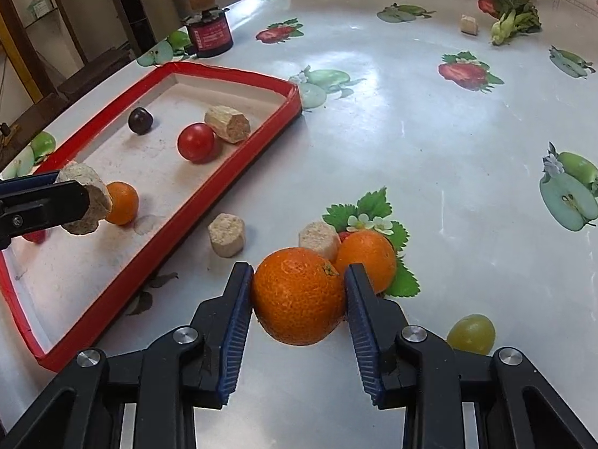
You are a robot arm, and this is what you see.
would the small beige chunk at (226,230) be more than 5 centimeters across
Reply YES or NO.
=> NO.
The small red tomato at (199,145) width (cm)?
=> About 3.4 centimeters.
Any idea how far the tray at (65,288) is from the small beige chunk at (226,230) (cm)?
=> About 14.9 centimeters.
camera to the small beige chunk at (226,230) distance pls
Report lengths in cm.
=> About 20.5 centimeters.
